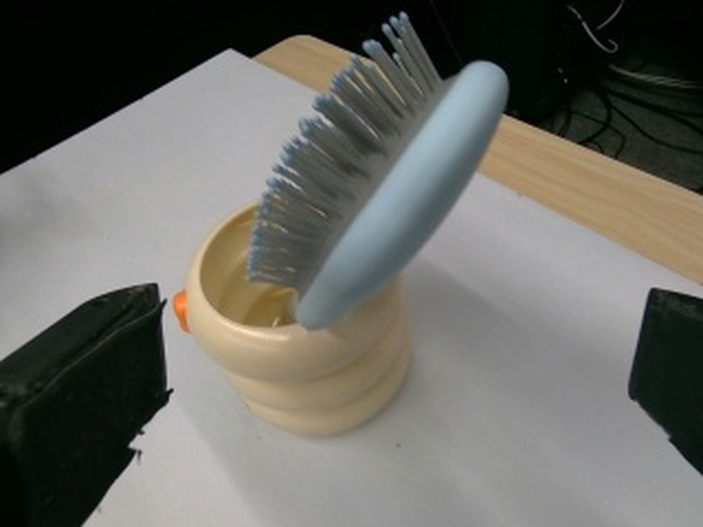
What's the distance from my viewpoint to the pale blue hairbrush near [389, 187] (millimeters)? around 96 millimeters
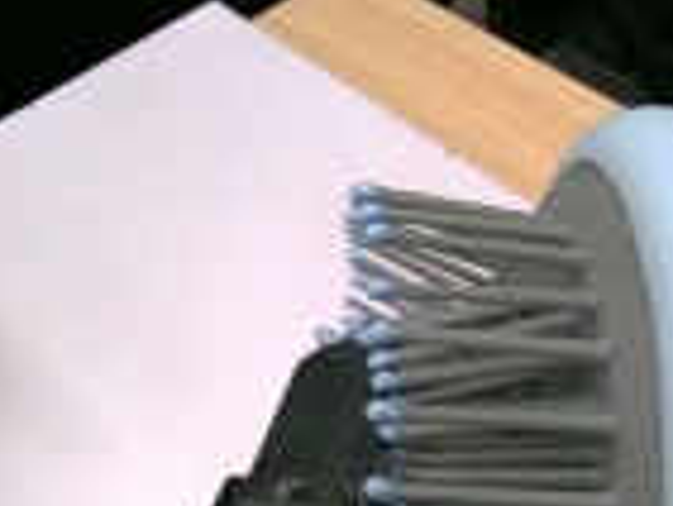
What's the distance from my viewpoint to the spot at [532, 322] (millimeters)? around 89 millimeters
